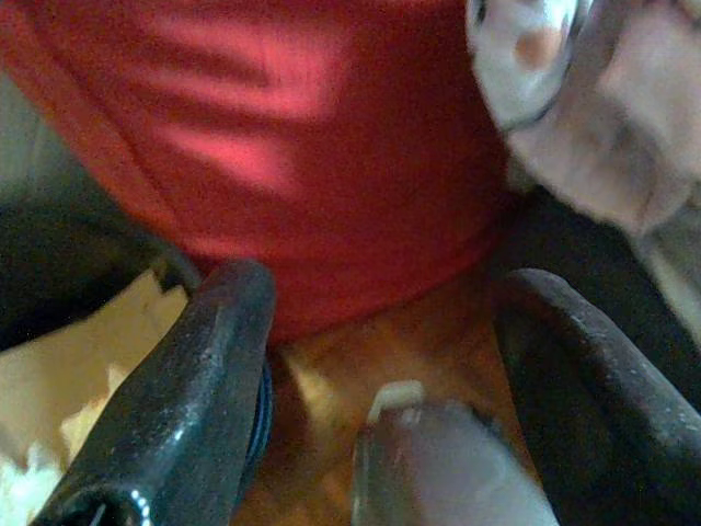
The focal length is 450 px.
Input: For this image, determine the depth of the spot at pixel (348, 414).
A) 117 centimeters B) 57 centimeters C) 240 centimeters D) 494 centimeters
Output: B
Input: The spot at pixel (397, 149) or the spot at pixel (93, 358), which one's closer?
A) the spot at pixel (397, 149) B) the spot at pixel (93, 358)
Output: A
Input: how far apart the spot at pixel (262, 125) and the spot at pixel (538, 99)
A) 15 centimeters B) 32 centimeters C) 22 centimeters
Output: A
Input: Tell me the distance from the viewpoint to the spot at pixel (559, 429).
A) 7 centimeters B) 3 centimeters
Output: A
